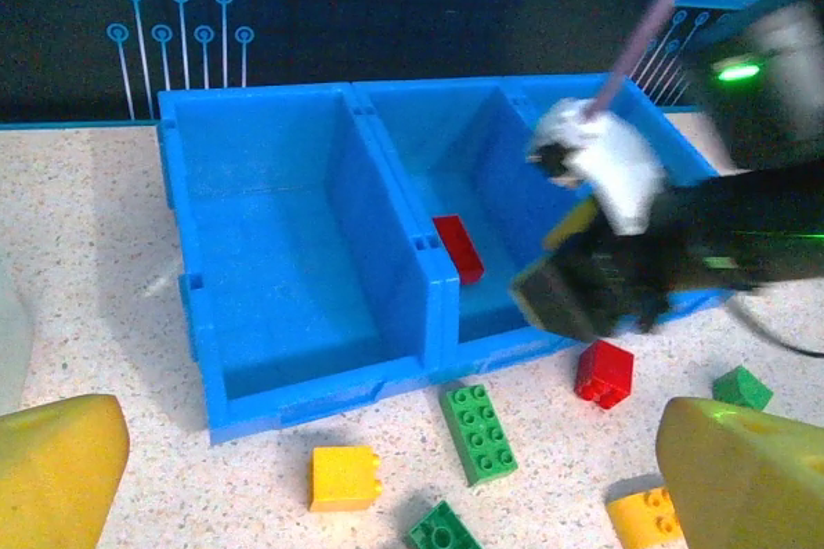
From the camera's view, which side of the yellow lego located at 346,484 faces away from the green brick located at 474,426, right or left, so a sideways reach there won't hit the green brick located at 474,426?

left

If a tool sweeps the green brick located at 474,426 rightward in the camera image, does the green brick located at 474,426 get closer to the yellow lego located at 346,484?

no

